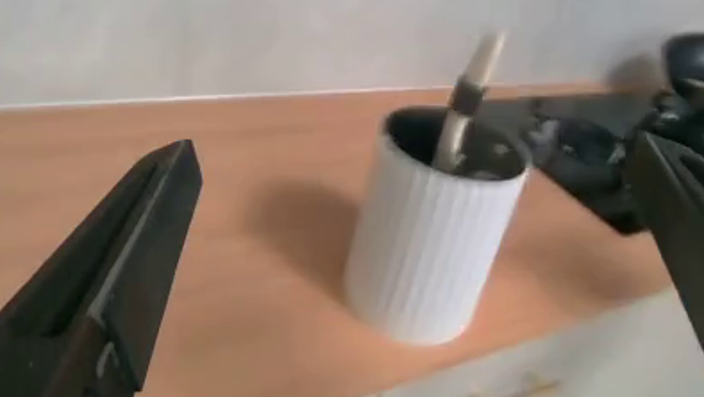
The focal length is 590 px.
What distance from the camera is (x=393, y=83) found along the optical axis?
3.582 feet

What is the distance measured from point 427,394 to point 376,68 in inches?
24.92

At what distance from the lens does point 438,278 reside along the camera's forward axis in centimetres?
55.5

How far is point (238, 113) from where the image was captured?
0.903 meters

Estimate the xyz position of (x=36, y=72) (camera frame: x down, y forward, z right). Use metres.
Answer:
(-0.174, 0.808, -0.435)

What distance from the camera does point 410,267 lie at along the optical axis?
1.799ft

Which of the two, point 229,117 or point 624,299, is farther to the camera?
point 229,117

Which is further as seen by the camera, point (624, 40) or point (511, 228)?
point (624, 40)

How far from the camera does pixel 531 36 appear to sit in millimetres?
1155

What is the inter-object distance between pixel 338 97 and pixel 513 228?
16.02 inches

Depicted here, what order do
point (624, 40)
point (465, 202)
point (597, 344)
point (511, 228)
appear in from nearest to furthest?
point (465, 202)
point (597, 344)
point (511, 228)
point (624, 40)

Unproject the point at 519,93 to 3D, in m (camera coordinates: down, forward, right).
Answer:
(-0.217, 1.187, 0.345)

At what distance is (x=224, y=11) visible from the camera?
87.0 centimetres

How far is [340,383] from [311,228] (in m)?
0.218

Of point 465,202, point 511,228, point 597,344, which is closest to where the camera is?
point 465,202

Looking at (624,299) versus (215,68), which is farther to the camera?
(215,68)

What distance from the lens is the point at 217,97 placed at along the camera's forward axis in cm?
94.3

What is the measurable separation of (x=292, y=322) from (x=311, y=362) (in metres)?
0.048

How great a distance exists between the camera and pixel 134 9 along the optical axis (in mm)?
813

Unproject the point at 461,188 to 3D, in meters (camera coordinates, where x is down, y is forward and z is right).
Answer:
(-0.009, 0.501, 0.095)

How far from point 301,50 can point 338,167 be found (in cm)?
25.3

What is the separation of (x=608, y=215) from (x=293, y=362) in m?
0.568

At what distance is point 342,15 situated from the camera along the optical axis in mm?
957
